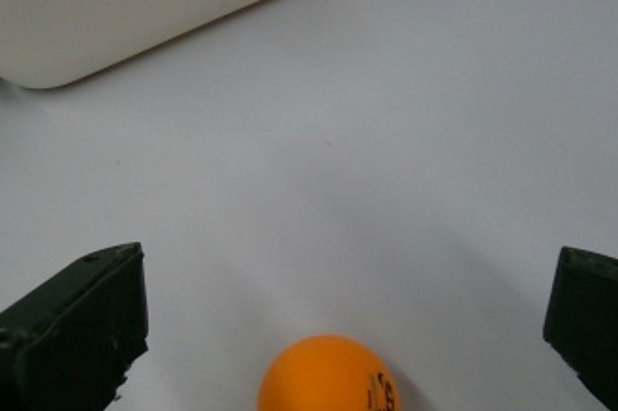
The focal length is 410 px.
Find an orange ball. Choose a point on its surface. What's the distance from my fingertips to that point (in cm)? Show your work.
Where the fingertips would meet: at (335, 248), depth ≈ 11.2 cm
Orange ball: at (329, 395), depth ≈ 10.2 cm
Ahead = object depth - fingertip depth = 10.2 - 11.2 = -1.0 cm
Right of the fingertips ≈ -0.2 cm
Down from the fingertips ≈ 3.6 cm
Distance = sqrt(ahead^2 + right^2 + down^2) = sqrt((-1.0)^2 + (-0.2)^2 + 3.6^2) = 3.7 cm
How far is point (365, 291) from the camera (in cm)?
15.7
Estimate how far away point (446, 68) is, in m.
0.231
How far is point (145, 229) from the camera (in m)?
0.179
